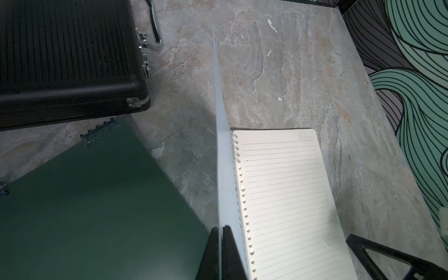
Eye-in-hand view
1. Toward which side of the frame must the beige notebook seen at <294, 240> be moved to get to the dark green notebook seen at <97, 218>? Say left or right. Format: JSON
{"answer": "left"}
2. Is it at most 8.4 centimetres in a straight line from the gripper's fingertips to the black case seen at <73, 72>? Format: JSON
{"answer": false}
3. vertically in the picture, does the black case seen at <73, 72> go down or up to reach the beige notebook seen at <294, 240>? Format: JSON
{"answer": "down"}
